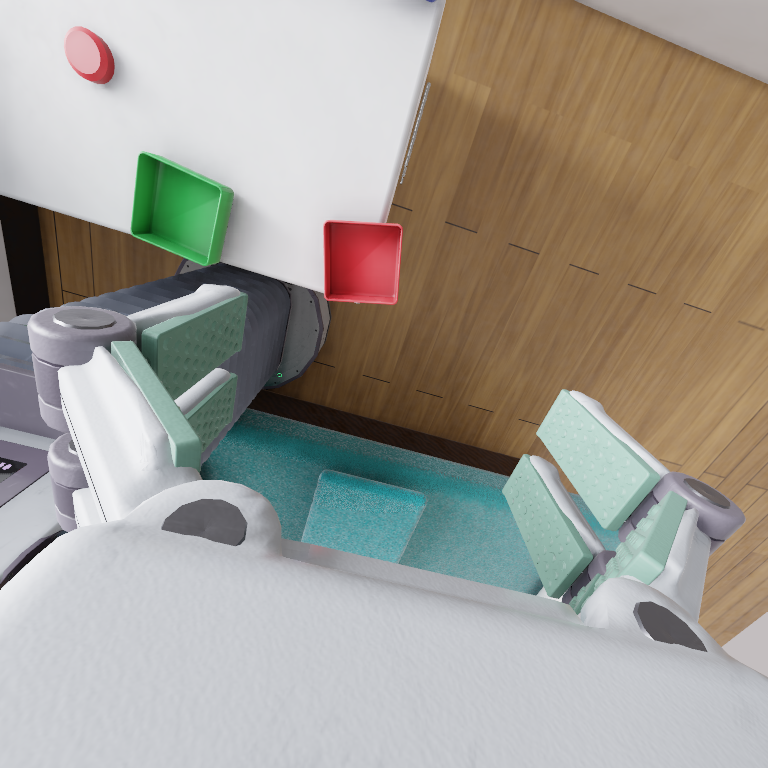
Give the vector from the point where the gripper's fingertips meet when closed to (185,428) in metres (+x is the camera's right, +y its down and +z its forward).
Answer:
(-0.031, -0.001, -0.079)

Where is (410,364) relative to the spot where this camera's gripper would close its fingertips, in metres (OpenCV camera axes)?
(0.126, -0.102, 1.546)

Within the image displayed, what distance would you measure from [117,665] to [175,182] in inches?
26.73

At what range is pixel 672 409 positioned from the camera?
175.1 cm

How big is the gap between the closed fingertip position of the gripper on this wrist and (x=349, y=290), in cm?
50.4

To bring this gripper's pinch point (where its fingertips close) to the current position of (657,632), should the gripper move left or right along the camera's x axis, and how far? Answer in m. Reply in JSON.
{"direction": "right", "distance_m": 0.030}

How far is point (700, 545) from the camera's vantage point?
71 millimetres

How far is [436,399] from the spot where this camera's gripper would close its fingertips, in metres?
1.649

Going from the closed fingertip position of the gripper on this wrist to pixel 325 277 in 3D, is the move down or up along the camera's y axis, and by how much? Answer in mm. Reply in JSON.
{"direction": "up", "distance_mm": 177}

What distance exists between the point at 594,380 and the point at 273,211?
1.678m

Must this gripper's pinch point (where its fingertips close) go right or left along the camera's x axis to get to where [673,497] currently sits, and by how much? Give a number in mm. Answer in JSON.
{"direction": "right", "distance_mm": 61}

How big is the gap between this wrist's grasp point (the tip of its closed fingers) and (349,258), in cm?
50.1

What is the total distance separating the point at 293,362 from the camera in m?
1.402

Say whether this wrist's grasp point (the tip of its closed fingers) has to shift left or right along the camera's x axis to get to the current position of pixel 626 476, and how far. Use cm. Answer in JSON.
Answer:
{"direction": "right", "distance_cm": 5.9}

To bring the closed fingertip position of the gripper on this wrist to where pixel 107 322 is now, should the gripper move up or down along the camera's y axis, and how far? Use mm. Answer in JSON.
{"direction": "up", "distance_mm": 19}

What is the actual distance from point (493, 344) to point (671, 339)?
811 mm

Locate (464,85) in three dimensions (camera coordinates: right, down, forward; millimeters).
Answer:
(282, -1045, 1212)

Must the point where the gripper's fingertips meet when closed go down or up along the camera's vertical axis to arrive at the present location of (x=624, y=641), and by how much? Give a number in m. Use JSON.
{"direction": "down", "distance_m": 0.021}

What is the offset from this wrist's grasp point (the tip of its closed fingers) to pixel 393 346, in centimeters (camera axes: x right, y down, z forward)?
(4.2, -18.5, 150.8)

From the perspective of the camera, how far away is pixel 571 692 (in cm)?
3.1
